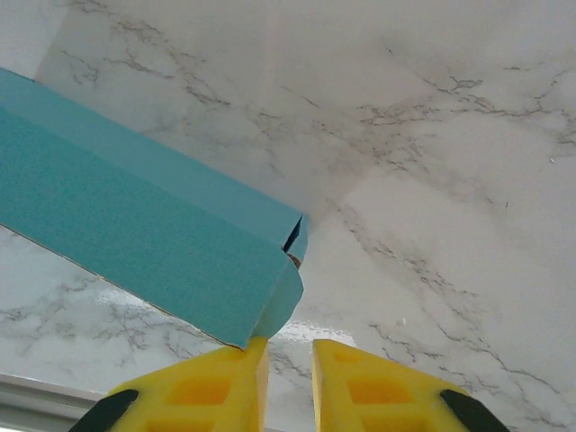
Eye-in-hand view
From this vantage point, how far off is point 37,381? A rough figure will do. Spell it out. -> two hundred forty-nine millimetres
Can you tell how far point 237,341 is from the camera? A rough figure will do. Spell it out. -> ninety millimetres
how far point 498,408 from point 323,328
A rough figure will do. Spell it out. -> one hundred twenty-two millimetres
Please tell me the depth of point 463,398 as seen from the camera. A rough figure will do. Spell it out. -> sixty-one millimetres
